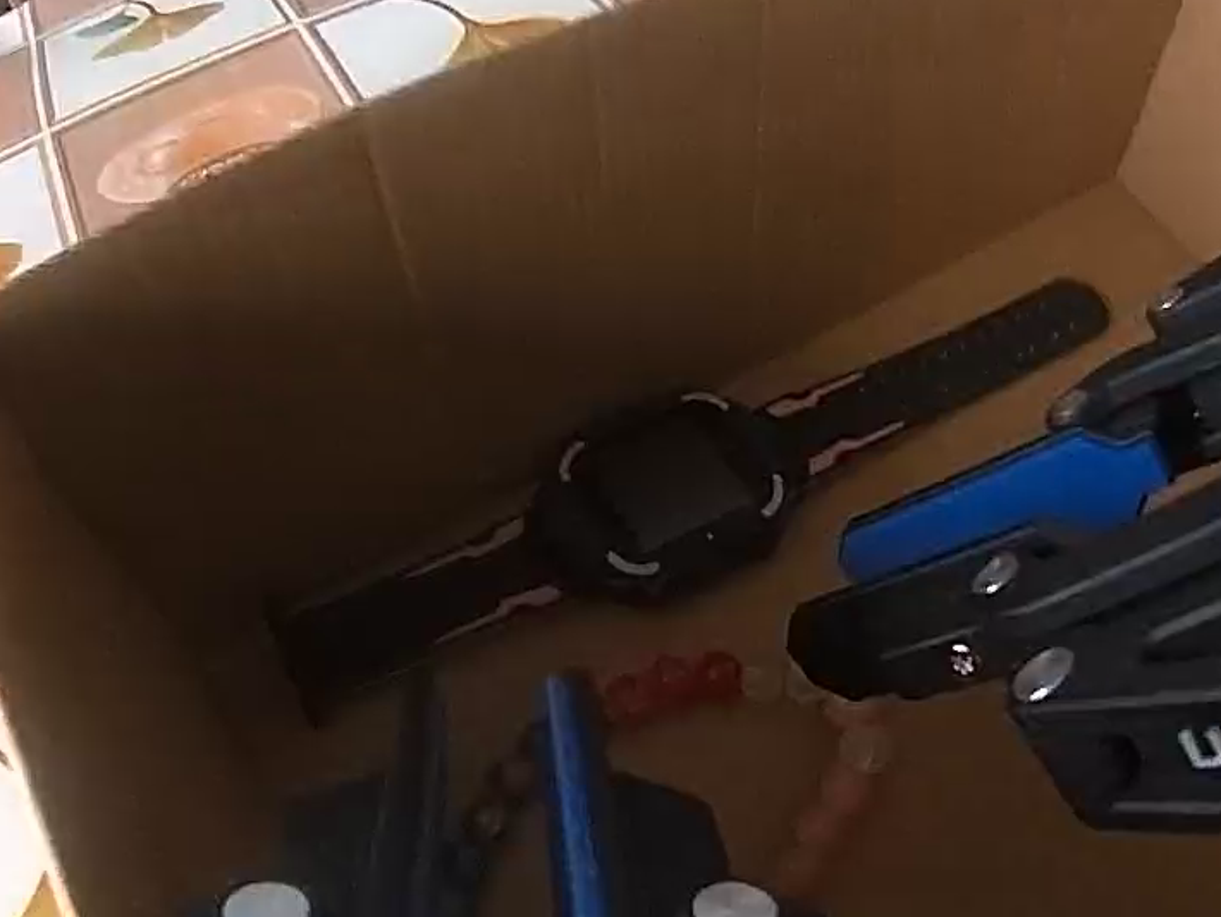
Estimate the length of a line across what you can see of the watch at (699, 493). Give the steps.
Actual size ≈ 3.5 cm
Edge pixels: (653, 401), (737, 568)
Size in pixels = √((737 - 653)² + (568 - 401)²) = 187 px
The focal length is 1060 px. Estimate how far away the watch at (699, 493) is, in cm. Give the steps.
Depth = focal length · actual size / size in pixels = 1060 · 3.5 / 187 = 19.8 cm
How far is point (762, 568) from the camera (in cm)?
19.1
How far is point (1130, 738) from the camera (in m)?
0.086
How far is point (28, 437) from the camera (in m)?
0.136
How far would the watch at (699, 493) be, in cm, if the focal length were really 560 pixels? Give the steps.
Depth = focal length · actual size / size in pixels = 560 · 3.5 / 187 = 10.5 cm
